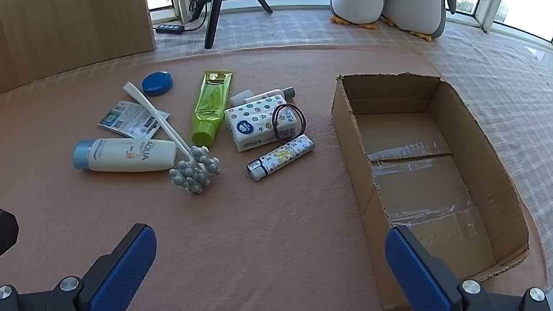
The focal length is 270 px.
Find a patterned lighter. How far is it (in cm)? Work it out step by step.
Location: (280, 157)
Opposite edges: (249, 174), (311, 140)
Size in the image = √((311 - 249)² + (174 - 140)²) = 71 px
True size ≈ 8.3 cm
Depth = focal length · true size / size in the image = 270 · 8.3 / 71 = 31.6 cm
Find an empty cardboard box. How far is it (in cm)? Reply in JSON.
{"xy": [423, 181], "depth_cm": 28.8}
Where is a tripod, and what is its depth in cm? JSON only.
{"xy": [216, 1], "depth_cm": 43.9}
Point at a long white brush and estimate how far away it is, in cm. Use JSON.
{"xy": [175, 139], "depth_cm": 32.1}
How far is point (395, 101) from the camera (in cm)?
34.3
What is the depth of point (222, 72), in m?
0.417
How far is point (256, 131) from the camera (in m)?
0.308
